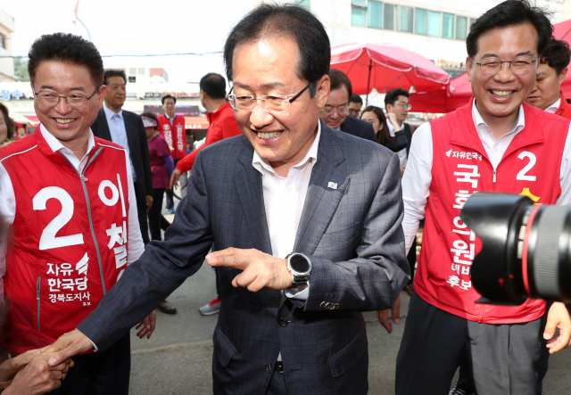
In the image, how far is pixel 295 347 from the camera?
4.68 feet

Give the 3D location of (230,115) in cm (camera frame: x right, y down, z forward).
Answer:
(-49, -73, 380)

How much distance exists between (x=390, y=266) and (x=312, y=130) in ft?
1.76

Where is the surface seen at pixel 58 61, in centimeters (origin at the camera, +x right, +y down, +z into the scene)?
(-100, -60, 187)

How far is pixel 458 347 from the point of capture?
77.5 inches

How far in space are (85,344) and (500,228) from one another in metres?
1.28

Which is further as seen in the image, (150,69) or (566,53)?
(150,69)

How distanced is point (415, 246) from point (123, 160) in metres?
2.79

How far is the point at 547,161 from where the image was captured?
185cm

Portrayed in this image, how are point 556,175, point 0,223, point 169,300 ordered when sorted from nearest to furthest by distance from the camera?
point 0,223 < point 556,175 < point 169,300

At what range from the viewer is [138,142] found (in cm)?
413

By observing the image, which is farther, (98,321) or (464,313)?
(464,313)

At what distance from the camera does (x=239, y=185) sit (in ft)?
4.99

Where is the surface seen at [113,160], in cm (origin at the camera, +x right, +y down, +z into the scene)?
(-83, -18, 205)

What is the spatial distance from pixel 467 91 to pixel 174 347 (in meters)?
6.79

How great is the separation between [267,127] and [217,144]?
33 cm

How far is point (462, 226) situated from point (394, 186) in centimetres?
61

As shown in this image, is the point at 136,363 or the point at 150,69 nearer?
the point at 136,363

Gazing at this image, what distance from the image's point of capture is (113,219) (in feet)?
6.40

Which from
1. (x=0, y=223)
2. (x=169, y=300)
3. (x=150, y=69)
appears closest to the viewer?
(x=0, y=223)

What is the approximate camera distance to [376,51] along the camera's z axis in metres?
6.48

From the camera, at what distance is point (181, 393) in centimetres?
289

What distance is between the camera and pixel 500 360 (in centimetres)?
189
